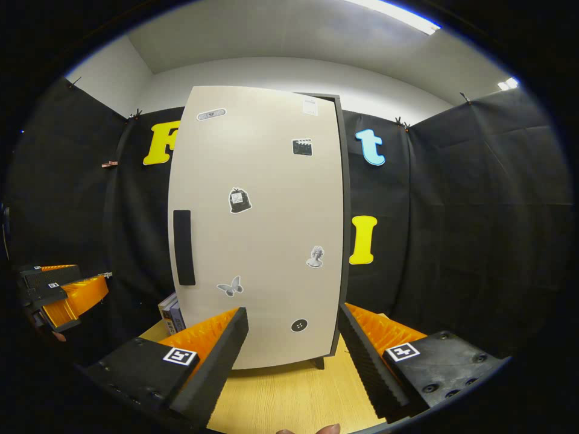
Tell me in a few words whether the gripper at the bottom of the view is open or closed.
It is open.
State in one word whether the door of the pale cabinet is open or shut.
Shut
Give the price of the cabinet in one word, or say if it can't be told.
Unknown
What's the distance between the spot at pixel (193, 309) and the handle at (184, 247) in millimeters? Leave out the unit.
121
